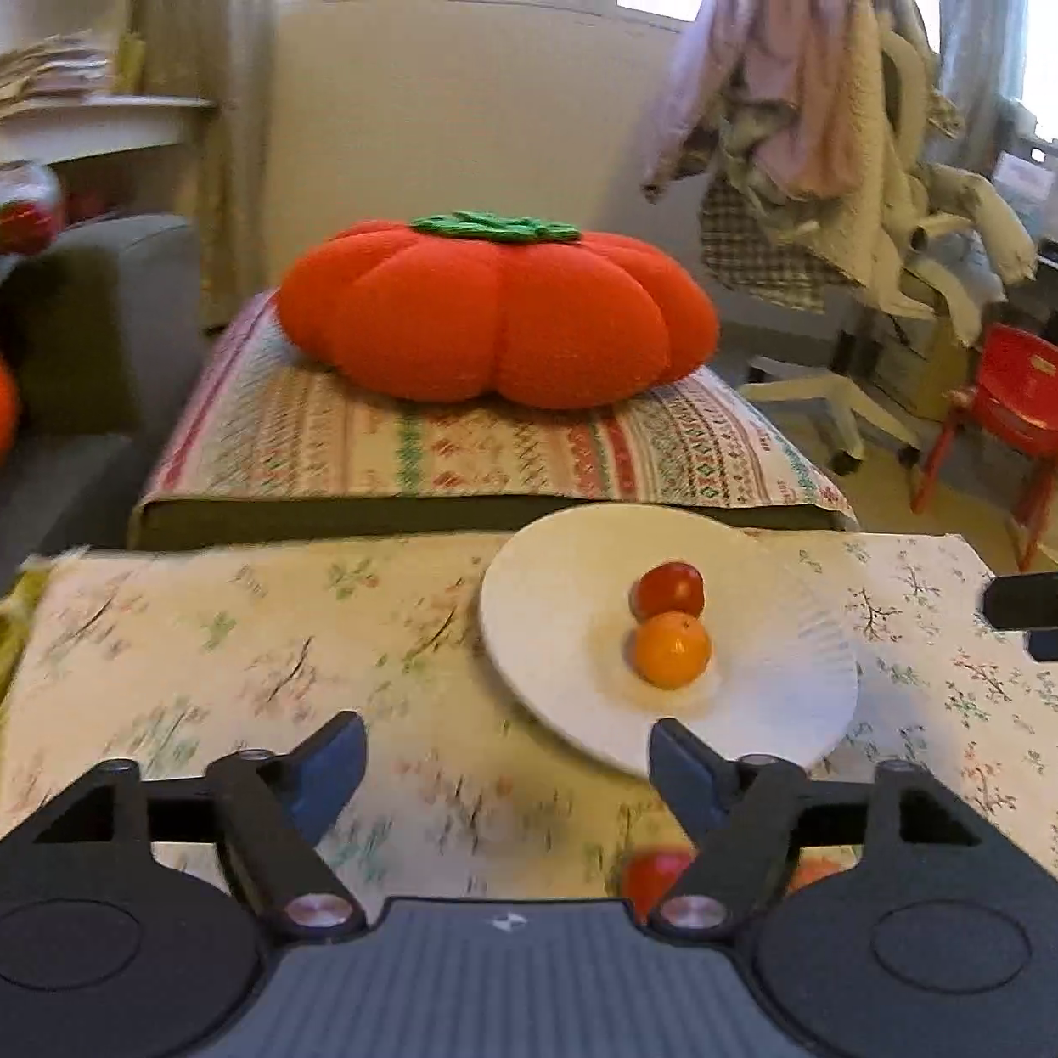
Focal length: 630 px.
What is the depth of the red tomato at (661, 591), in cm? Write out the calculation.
Real size ≈ 4.3 cm
Edge pixels: (631, 594), (704, 587)
Apparent size = √((704 − 631)² + (594 − 587)²) = 73 px
Distance from the camera = focal length × real size / apparent size = 630 × 4.3 / 73 = 37.1 cm
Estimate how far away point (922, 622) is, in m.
0.416
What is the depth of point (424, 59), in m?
1.344
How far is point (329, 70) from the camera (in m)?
1.333
